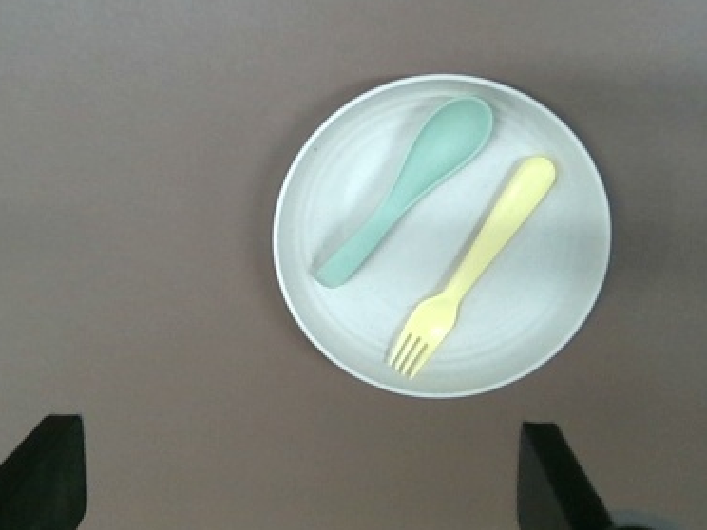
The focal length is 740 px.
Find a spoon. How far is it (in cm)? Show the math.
Position in the image: (455, 130)
Edges: (313, 275), (485, 103)
Apparent span = √((485 - 313)² + (275 - 103)²) = 243 px
Actual span ≈ 14.7 cm
Depth = focal length × actual span / apparent span = 740 × 14.7 / 243 = 44.8 cm
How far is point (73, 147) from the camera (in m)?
0.454
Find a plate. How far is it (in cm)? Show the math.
Position in the image: (536, 295)
Edges: (274, 235), (609, 235)
Apparent span = 609 - 274 = 335 px
Actual span ≈ 20.1 cm
Depth = focal length × actual span / apparent span = 740 × 20.1 / 335 = 44.4 cm
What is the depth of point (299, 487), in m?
0.501
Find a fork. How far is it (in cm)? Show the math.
Position in the image: (434, 318)
Edges: (396, 370), (548, 161)
Apparent span = √((548 - 396)² + (370 - 161)²) = 258 px
Actual span ≈ 16.2 cm
Depth = focal length × actual span / apparent span = 740 × 16.2 / 258 = 46.5 cm
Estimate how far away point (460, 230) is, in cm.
45.6
